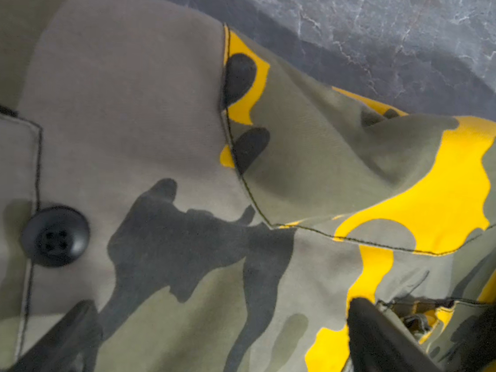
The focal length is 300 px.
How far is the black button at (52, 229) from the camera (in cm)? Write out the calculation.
Real size: about 1.8 cm
Edges: (42, 210), (69, 263)
Apparent size = sqrt((69 - 42)^2 + (263 - 210)^2) = 59 px
Distance = focal length * real size / apparent size = 300 * 1.8 / 59 = 9.2 cm
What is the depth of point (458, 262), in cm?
20.0
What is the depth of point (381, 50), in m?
0.174
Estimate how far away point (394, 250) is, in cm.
17.4
